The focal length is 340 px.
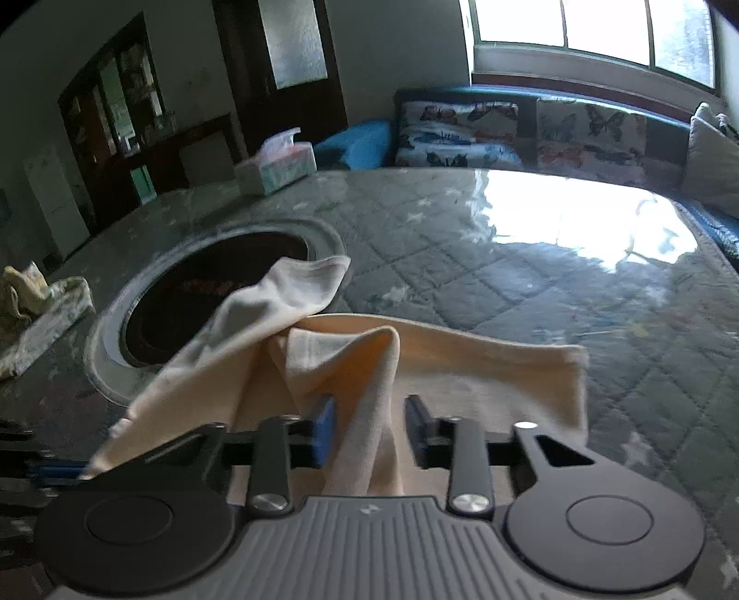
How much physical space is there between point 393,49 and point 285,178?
5.377 feet

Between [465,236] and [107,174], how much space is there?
4744 mm

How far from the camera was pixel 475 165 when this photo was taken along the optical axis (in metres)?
1.388

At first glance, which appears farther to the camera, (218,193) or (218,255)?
(218,193)

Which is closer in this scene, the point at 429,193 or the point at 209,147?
the point at 429,193

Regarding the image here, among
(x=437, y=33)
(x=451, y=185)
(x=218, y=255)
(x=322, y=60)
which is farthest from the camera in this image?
(x=322, y=60)

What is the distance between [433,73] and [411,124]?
0.399 meters

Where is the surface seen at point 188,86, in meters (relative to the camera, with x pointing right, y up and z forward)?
(-1.461, 1.875, 1.984)

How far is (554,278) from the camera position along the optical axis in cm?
26.4

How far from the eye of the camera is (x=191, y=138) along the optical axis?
211.9cm

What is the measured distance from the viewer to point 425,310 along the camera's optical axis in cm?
25.9

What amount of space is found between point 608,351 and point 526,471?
0.601 ft

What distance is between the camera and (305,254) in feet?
1.170

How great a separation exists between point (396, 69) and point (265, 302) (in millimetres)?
1976

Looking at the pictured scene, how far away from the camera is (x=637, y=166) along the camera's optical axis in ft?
3.921

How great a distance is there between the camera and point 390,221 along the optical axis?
1.251 feet

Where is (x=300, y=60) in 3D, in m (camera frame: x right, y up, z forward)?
(-0.530, 1.957, 2.008)

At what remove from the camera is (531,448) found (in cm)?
7.4

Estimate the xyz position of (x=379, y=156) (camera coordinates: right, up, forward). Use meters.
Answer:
(0.042, 0.767, 1.491)

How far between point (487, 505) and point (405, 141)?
176.2cm

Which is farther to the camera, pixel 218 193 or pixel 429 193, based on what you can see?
pixel 218 193

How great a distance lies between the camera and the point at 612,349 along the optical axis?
0.646ft

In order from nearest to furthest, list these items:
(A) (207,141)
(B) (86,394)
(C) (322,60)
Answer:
(B) (86,394) < (C) (322,60) < (A) (207,141)
